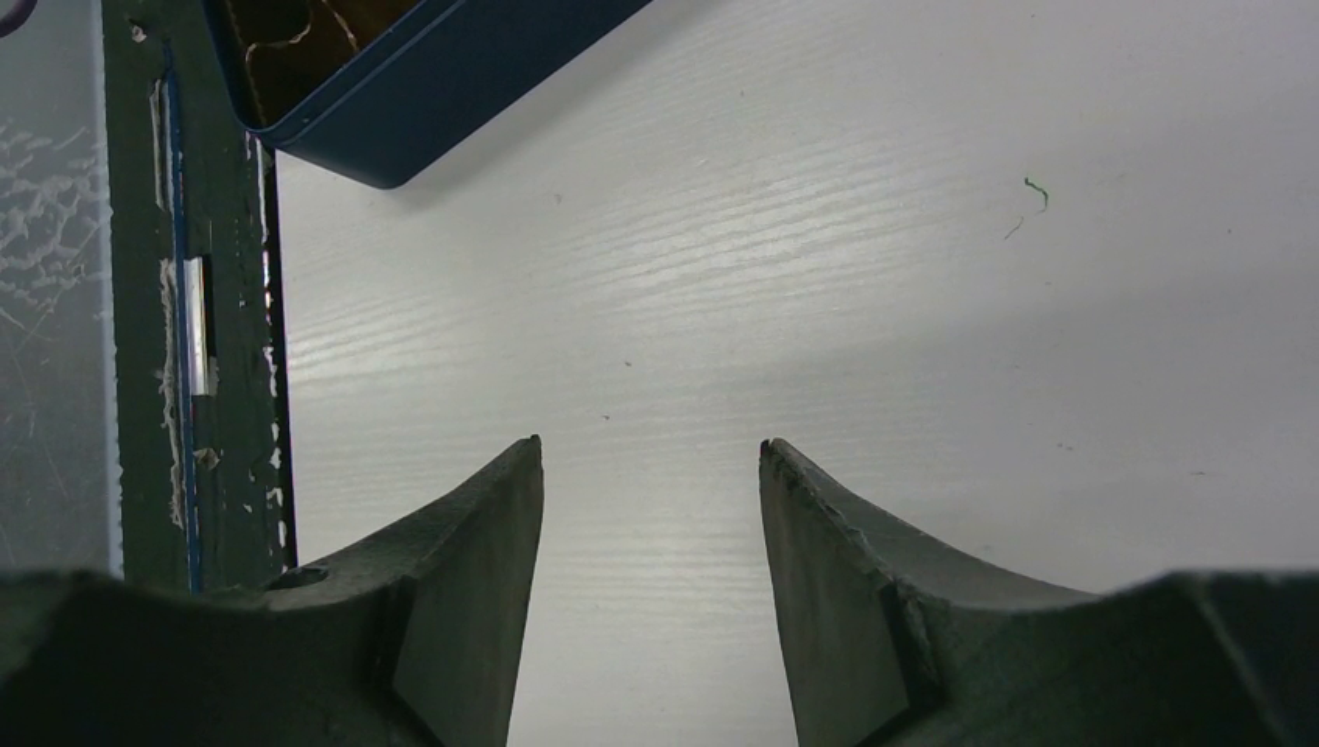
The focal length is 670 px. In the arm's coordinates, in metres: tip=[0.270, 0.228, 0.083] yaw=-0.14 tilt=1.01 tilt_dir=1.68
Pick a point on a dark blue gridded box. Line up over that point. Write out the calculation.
Dark blue gridded box: pixel (364, 86)
Spot straight below the gripper: (738, 442)
Gap right in the image ≈ -0.114 m
Gap up in the image ≈ 0.119 m
Image right, in the arm's axes = (cos(yaw), sin(yaw)) = (cos(-0.14), sin(-0.14)) = (0.990, -0.140)
Image up, in the arm's axes = (-sin(yaw), cos(yaw)) = (0.140, 0.990)
Move = gap right × image right + gap up × image up = -0.114 × (0.990, -0.140) + 0.119 × (0.140, 0.990) = (-0.096, 0.134) m
Goal = tip + move = (0.270, 0.228) + (-0.096, 0.134) = (0.174, 0.362) m
Distance to move = √((-0.096)² + 0.134²) = 0.165 m
Already lined up (within 0.02 m)? 0.165 ≥ 0.02, so no
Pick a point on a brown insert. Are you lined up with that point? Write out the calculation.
Brown insert: pixel (299, 35)
Spot straight below the gripper: (738, 442)
Gap right in the image ≈ -0.163 m
Gap up in the image ≈ 0.158 m
Image right, in the arm's axes = (cos(yaw), sin(yaw)) = (cos(-0.14), sin(-0.14)) = (0.990, -0.140)
Image up, in the arm's axes = (-sin(yaw), cos(yaw)) = (0.140, 0.990)
Move = gap right × image right + gap up × image up = -0.163 × (0.990, -0.140) + 0.158 × (0.140, 0.990) = (-0.139, 0.179) m
Goal = tip + move = (0.270, 0.228) + (-0.139, 0.179) = (0.131, 0.407) m
Distance to move = √((-0.139)² + 0.179²) = 0.227 m
Lined up (within 0.02 m)? 0.227 ≥ 0.02, so no
